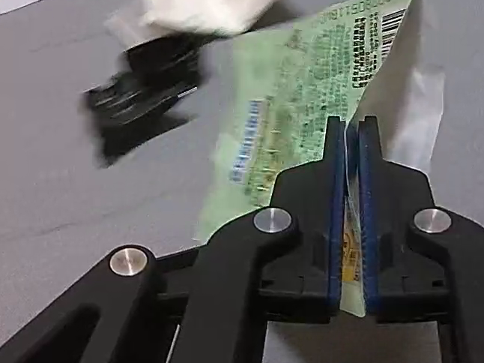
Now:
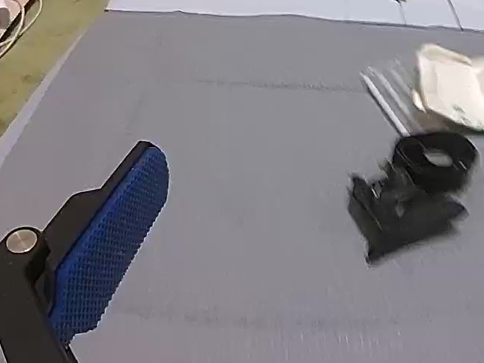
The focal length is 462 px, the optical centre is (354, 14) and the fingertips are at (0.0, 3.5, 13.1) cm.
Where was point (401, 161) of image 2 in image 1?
[129, 70]
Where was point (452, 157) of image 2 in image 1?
[176, 53]
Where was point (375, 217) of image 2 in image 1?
[99, 115]
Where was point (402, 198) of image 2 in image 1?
[129, 97]
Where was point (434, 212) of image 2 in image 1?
[157, 102]
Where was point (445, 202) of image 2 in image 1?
[170, 93]
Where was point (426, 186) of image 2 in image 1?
[155, 84]
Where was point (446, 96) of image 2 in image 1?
[181, 11]
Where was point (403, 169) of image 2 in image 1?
[131, 76]
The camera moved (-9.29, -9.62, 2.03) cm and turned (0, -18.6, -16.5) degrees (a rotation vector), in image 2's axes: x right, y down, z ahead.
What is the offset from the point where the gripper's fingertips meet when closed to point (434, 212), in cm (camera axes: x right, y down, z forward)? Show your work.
In image 1: (157, 102)
Lens distortion: too large to triangulate
Estimated depth ≈ 27.2 cm
Right of the camera ≈ 5.1 cm
Down from the camera ≈ 12.6 cm
From the fingertips = (right, down, depth) - fingertips = (5.1, 12.6, 27.2) - (0.0, 3.5, 13.1) = (5.1, 9.1, 14.1) cm
Between the fingers? no
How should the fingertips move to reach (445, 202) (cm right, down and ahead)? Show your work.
In image 1: (170, 93)
Lens distortion: too large to triangulate
Estimated depth ≈ 28.1 cm
Right of the camera ≈ 6.0 cm
Down from the camera ≈ 12.4 cm
From the fingertips = (right, down, depth) - fingertips = (6.0, 12.4, 28.1) - (0.0, 3.5, 13.1) = (6.0, 8.9, 15.0) cm
Between the fingers? no
